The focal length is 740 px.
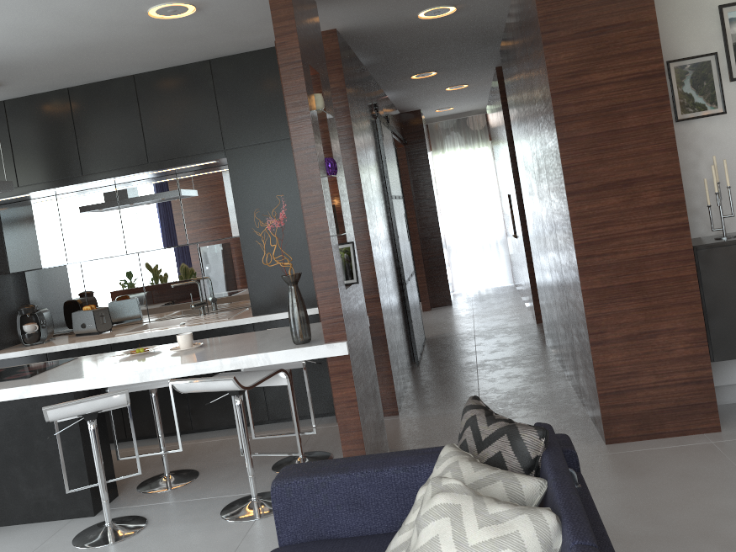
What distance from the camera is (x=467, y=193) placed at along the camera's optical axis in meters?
10.7

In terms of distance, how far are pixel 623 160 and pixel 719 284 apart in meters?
0.77

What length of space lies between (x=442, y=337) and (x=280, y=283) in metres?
2.77

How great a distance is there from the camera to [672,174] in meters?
3.61

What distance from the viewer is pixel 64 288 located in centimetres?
602

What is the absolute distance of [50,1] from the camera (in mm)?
3392

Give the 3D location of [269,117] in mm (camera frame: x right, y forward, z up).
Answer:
(-668, 4978, 1076)

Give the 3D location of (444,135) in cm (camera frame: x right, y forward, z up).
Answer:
(111, 1069, 203)

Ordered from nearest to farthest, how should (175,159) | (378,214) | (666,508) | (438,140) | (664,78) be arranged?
1. (666,508)
2. (664,78)
3. (175,159)
4. (378,214)
5. (438,140)

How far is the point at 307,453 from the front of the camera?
4368 mm

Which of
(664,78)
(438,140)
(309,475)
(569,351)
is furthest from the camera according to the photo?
(438,140)

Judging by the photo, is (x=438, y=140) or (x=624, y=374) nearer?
(x=624, y=374)

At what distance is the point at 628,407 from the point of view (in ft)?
12.3

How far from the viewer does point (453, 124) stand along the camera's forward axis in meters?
10.7

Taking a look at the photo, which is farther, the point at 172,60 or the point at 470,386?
the point at 470,386

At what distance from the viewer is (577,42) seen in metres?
3.60

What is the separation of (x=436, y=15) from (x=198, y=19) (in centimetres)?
160

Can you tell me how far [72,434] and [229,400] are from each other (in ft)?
4.63

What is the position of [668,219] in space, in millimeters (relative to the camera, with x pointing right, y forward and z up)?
(1468, 3635, 279)

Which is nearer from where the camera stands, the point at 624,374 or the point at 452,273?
the point at 624,374

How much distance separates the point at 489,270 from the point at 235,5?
7452mm

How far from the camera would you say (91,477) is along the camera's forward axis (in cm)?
397

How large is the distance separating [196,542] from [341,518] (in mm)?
1207
